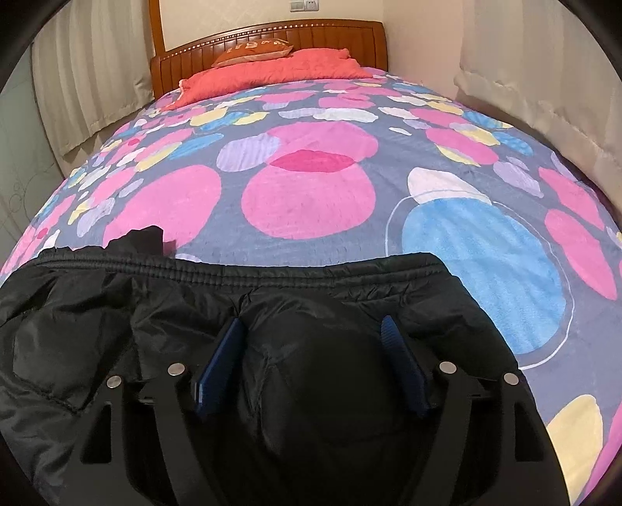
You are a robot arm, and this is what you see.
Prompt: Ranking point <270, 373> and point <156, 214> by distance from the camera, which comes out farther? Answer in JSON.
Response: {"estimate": "point <156, 214>"}

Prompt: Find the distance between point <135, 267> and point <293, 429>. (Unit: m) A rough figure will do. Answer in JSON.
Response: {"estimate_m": 0.13}

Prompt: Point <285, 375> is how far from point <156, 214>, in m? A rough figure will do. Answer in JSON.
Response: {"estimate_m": 0.20}

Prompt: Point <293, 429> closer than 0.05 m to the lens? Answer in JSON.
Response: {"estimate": false}

